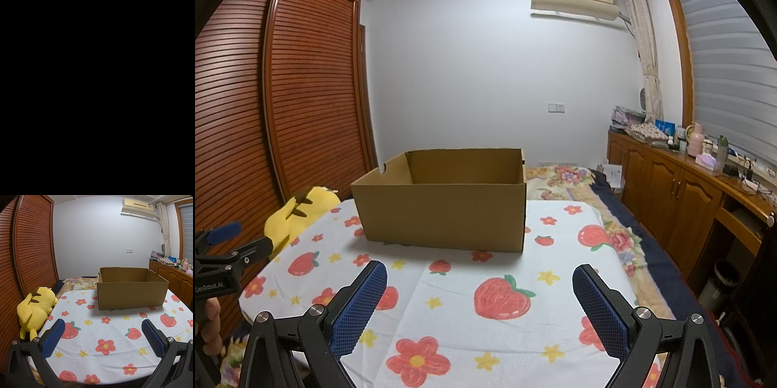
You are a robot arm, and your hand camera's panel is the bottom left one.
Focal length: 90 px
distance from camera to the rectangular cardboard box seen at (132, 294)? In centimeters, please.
32.5 cm

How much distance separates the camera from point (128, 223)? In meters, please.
1.655 m

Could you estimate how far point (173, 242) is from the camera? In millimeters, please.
1319 mm

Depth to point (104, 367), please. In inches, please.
6.5 in

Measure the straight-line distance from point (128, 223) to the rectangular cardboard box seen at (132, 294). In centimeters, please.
221.9 cm

